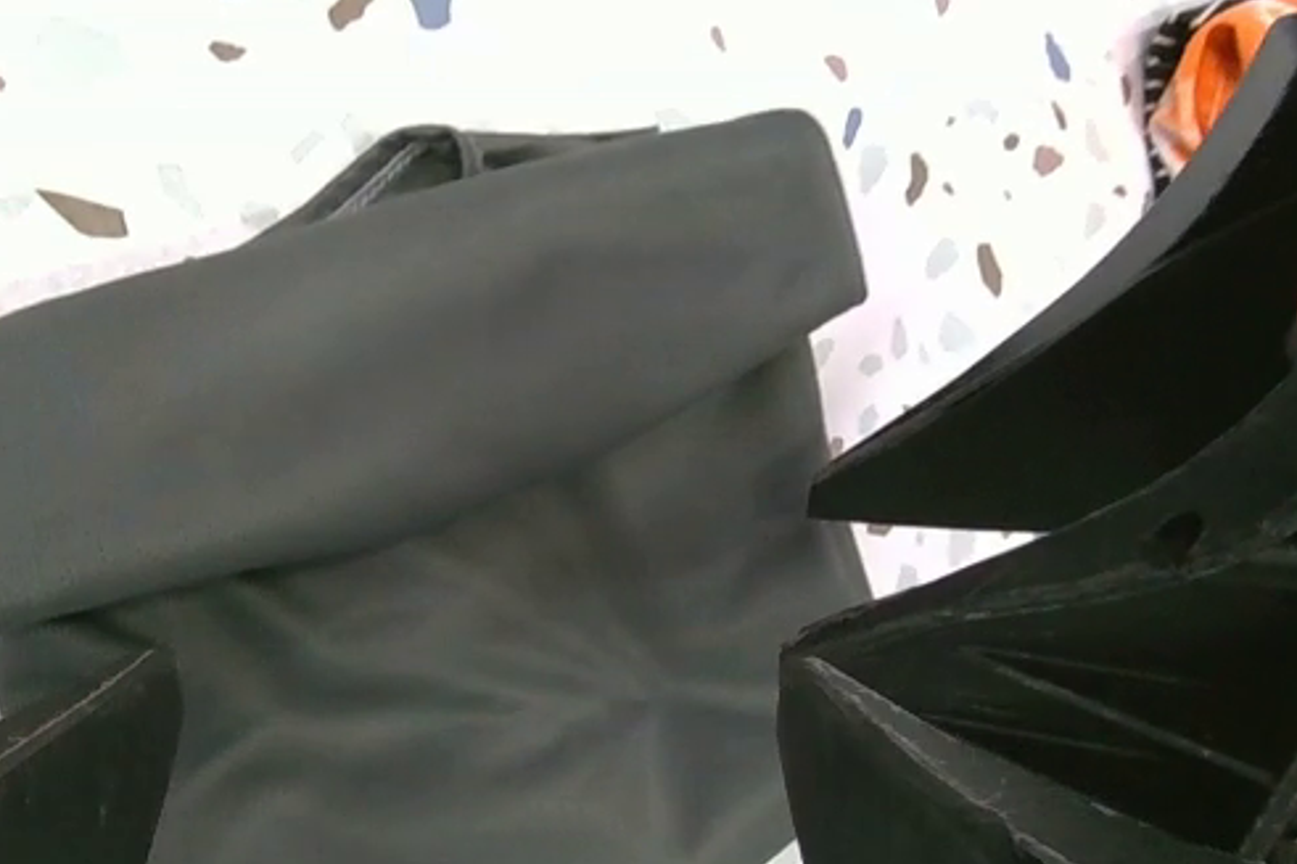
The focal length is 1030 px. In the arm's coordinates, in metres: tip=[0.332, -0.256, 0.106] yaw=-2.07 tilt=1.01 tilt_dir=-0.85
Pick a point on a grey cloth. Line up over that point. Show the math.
Grey cloth: pixel (442, 466)
Going straight down, the gripper lands at: (304, 649)
Error right in the image ≈ 0.017 m
Error up in the image ≈ 0.037 m
Image right, in the arm's axes = (cos(yaw), sin(yaw)) = (cos(-2.07), sin(-2.07)) = (-0.479, -0.878)
Image up, in the arm's axes = (-sin(yaw), cos(yaw)) = (0.878, -0.479)
Move = error right × image right + error up × image up = 0.017 × (-0.479, -0.878) + 0.037 × (0.878, -0.479) = (0.024, -0.033) m
Goal = tip + move = (0.332, -0.256) + (0.024, -0.033) = (0.356, -0.289) m
Distance to move = √(0.024² + (-0.033)²) = 0.041 m
Already lined up (within 0.02 m)? 0.041 ≥ 0.02, so no
